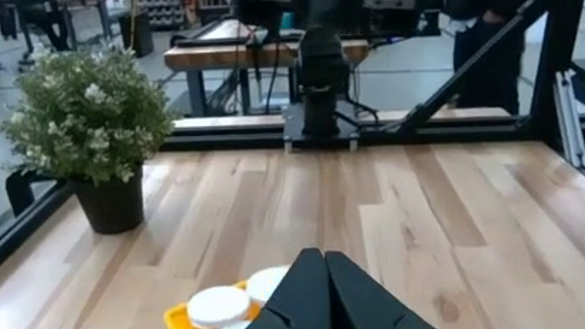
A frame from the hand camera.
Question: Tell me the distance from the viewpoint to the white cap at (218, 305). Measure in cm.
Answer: Estimated at 32.0 cm.

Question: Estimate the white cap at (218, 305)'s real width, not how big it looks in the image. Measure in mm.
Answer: Just about 44 mm.

